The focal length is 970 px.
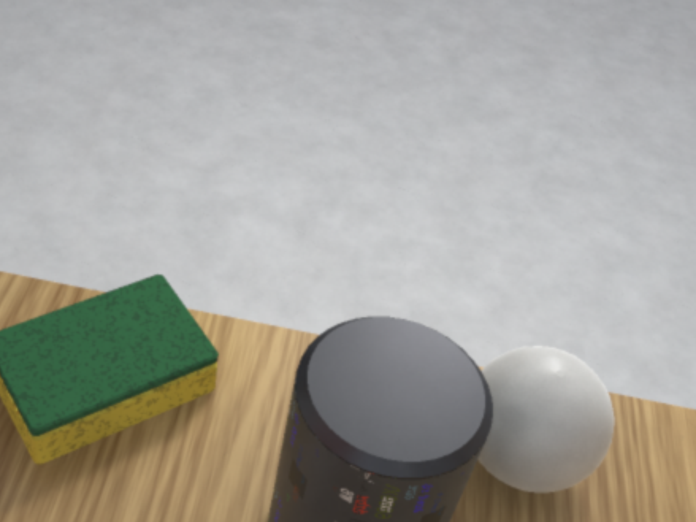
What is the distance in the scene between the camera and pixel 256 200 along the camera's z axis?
1.80 metres

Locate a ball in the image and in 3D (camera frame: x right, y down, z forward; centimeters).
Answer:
(546, 419), at (8.4, 6.8, 42.6)

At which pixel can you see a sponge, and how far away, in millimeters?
(100,365), 444 millimeters

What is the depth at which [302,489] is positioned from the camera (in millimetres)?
369

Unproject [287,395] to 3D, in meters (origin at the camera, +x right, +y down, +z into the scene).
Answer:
(-0.030, 0.067, 0.486)

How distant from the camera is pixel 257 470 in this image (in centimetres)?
45.3

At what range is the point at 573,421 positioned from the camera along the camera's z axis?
427 millimetres

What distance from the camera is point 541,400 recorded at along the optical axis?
0.43 meters

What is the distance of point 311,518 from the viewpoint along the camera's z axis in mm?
373

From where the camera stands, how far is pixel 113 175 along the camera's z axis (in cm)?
178.6

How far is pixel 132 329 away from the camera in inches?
18.20
